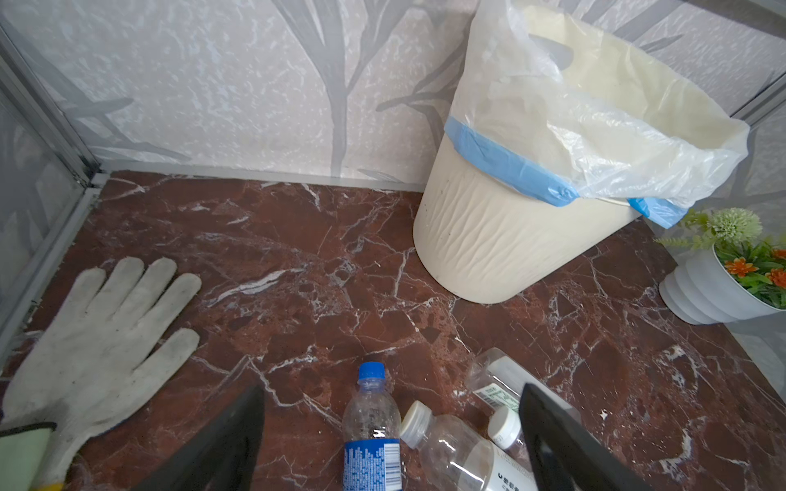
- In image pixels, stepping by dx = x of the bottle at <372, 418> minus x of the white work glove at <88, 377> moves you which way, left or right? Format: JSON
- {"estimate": "right"}
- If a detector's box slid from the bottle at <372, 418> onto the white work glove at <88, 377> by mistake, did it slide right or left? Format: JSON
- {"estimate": "left"}
